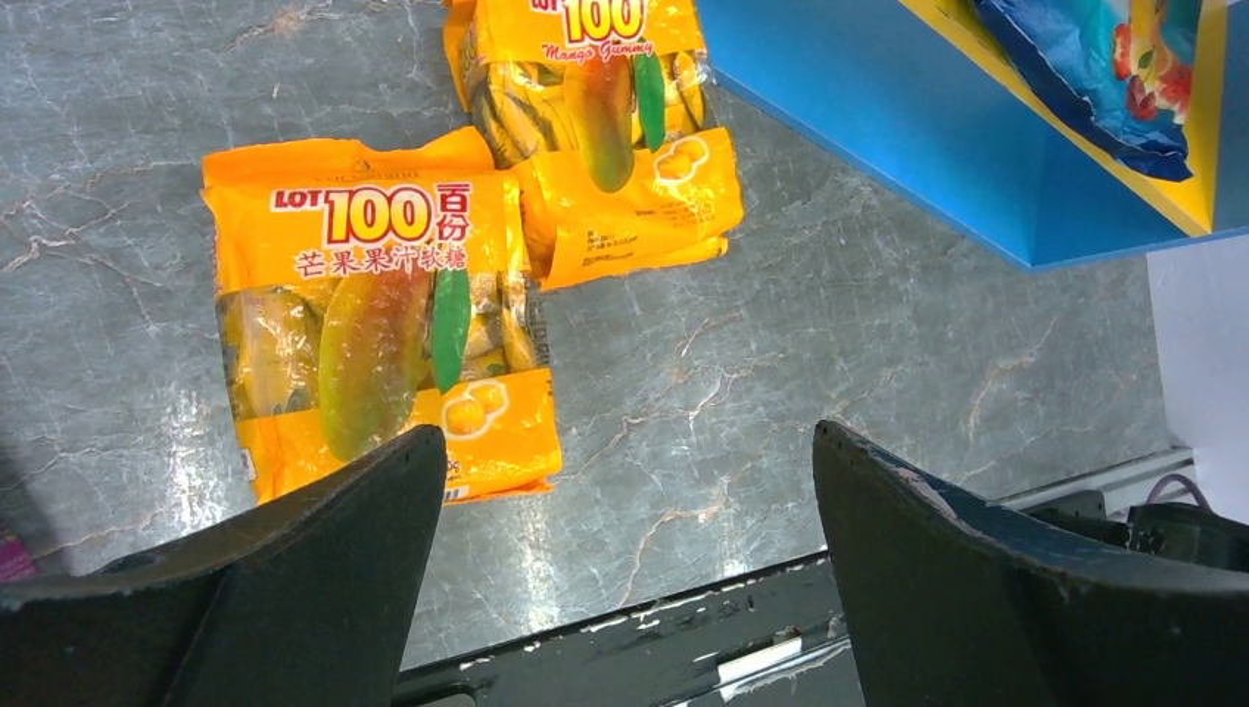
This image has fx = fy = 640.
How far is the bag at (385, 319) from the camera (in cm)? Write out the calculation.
True span ≈ 13.0 cm
Edge pixels: (221, 340), (531, 302)
Span in pixels = √((531 − 221)² + (340 − 302)²) = 312 px
Distance from the camera = focal length × true span ÷ span in pixels = 640 × 13.0 ÷ 312 = 26.7 cm
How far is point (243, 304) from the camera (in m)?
0.244
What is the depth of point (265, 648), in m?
0.076
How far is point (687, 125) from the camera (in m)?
0.364
